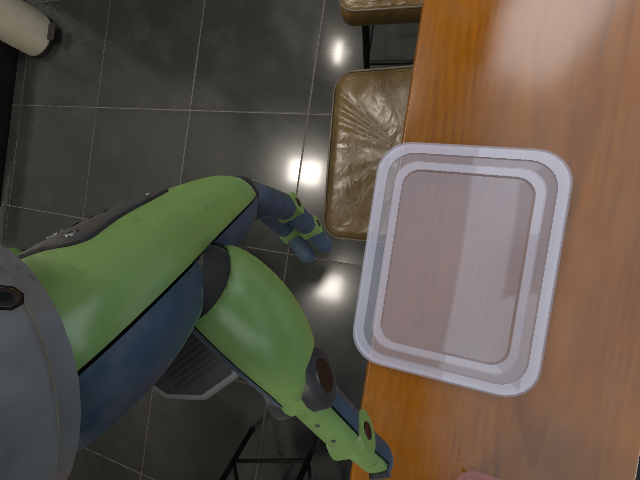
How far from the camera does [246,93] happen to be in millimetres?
1274

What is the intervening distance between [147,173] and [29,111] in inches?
37.96

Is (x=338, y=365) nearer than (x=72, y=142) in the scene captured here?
Yes

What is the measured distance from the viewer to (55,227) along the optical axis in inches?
62.14

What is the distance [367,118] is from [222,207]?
662 mm

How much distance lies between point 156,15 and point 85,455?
91.27 inches

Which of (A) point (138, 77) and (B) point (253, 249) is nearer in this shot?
(B) point (253, 249)

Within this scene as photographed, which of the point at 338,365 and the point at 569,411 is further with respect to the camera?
the point at 338,365

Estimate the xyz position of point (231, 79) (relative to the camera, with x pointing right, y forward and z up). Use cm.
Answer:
(-40.8, 129.5, 74.1)

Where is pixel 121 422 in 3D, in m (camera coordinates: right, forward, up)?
(-1.013, 1.433, -0.932)

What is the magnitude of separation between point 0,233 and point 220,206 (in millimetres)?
2489

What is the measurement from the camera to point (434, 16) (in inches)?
14.17

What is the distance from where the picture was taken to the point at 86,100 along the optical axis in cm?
153.1

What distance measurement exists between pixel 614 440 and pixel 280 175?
45.51 inches

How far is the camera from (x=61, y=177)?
1572 mm

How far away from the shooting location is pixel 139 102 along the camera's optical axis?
1.434 meters

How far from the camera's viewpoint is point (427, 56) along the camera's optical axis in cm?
36.1

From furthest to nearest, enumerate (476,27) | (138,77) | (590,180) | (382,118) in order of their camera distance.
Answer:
(138,77) → (382,118) → (476,27) → (590,180)

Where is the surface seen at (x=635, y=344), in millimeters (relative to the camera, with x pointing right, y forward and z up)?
(339, 301, -112)

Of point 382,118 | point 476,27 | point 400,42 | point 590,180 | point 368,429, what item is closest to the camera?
point 368,429

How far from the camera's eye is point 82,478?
149.6 centimetres

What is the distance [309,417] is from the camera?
103 millimetres

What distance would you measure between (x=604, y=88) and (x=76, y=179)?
6.785 feet
